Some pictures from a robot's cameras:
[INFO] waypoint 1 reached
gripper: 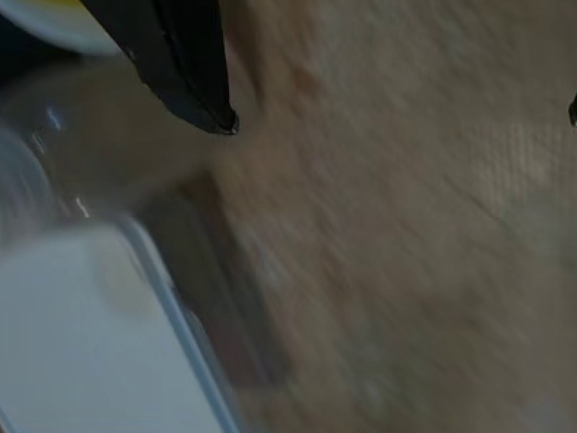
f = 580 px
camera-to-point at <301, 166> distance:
28.4 centimeters
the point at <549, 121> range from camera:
21.5 centimeters
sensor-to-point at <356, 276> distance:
29.6 centimeters
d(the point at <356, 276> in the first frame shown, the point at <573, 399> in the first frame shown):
11.8 centimeters
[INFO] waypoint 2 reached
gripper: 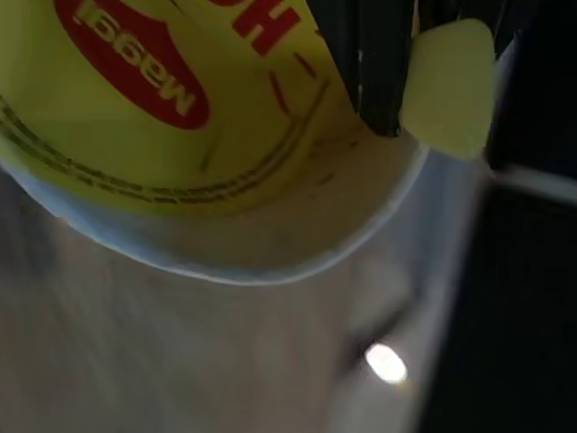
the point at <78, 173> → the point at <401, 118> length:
5.9 centimeters
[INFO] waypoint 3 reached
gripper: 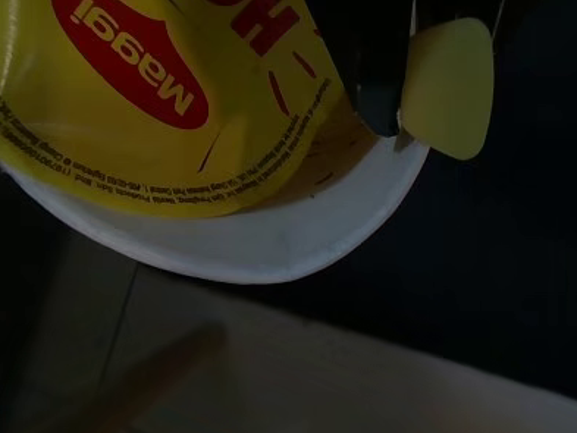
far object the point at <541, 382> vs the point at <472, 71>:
The point at <541, 382>
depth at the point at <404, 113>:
8.1 centimeters
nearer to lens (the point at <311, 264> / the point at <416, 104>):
The point at <416, 104>
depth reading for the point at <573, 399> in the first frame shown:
26.1 centimeters
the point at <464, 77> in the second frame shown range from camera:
7.7 centimeters
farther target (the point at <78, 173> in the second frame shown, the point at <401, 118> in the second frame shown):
The point at <78, 173> in the second frame shown
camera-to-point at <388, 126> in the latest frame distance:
8.5 centimeters
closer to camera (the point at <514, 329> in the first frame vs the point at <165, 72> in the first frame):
The point at <165, 72> in the first frame
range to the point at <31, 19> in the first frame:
16.6 centimeters
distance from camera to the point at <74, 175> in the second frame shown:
10.7 centimeters
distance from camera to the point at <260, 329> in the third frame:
74.0 centimeters
